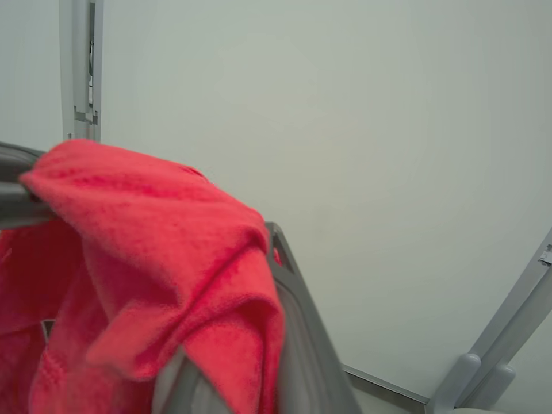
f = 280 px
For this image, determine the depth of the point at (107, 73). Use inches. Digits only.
23.9
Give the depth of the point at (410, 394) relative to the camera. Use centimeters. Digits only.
66.5
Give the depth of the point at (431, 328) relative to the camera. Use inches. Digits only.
23.8
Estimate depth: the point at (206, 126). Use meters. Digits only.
0.594
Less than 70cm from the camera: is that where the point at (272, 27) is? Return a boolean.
true
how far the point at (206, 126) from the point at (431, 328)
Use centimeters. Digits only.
63.4
